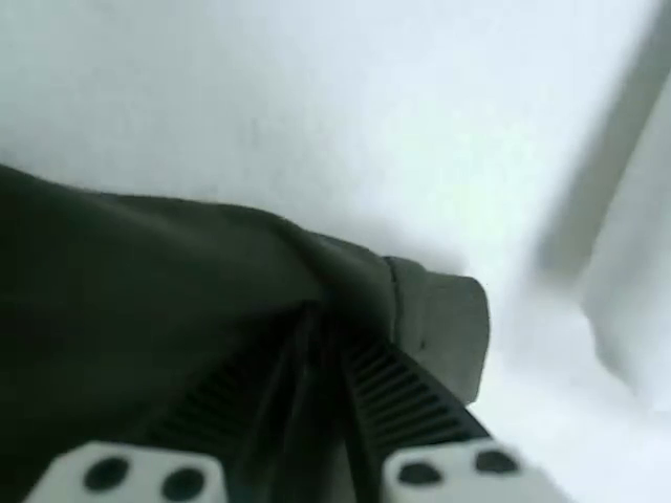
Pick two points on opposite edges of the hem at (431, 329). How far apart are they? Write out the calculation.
Physical size ≈ 2.5 cm
Endpoints: (395, 334), (489, 323)
Apparent size = √((489 - 395)² + (334 - 323)²) = 95 px
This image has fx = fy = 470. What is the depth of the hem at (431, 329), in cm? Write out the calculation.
Distance from the camera = focal length × physical size / apparent size = 470 × 2.5 / 95 = 12.4 cm
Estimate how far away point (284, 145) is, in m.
0.111
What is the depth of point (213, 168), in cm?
11.1
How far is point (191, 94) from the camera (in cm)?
10.7
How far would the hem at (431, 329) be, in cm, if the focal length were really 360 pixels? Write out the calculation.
Distance from the camera = focal length × physical size / apparent size = 360 × 2.5 / 95 = 9.5 cm
